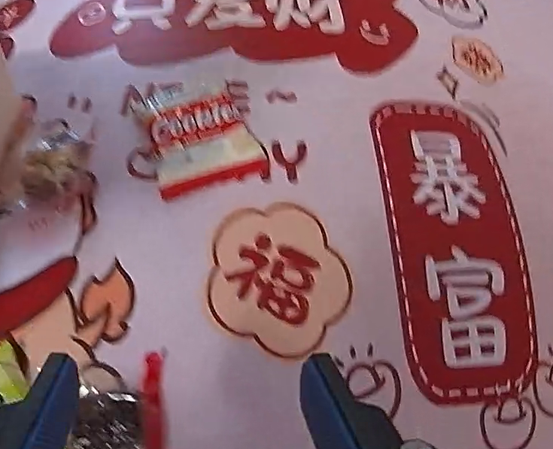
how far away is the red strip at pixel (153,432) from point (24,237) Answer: About 14.6 centimetres.
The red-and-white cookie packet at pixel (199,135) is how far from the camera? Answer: About 28.0 centimetres.
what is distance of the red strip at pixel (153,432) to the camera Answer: About 20.8 centimetres.
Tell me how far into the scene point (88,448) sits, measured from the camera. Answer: About 19.1 centimetres.
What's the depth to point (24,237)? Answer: About 25.6 centimetres.
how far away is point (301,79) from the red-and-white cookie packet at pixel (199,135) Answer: About 9.7 centimetres.
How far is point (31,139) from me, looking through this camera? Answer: About 29.4 centimetres.
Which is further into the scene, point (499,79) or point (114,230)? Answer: Point (499,79).
